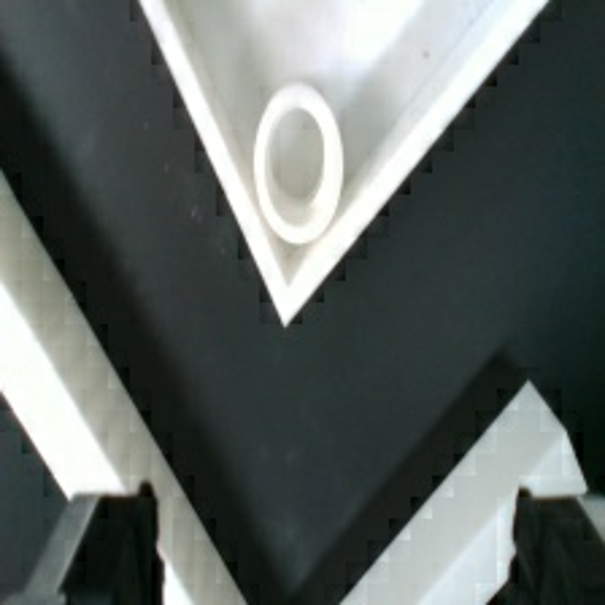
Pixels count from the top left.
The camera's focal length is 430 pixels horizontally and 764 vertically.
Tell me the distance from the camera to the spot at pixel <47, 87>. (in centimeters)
approx. 17.4cm
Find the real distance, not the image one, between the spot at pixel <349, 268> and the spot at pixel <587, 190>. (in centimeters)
approx. 10.8cm
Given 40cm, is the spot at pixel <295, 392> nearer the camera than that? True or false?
true
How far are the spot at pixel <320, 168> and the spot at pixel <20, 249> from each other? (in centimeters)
approx. 12.4cm
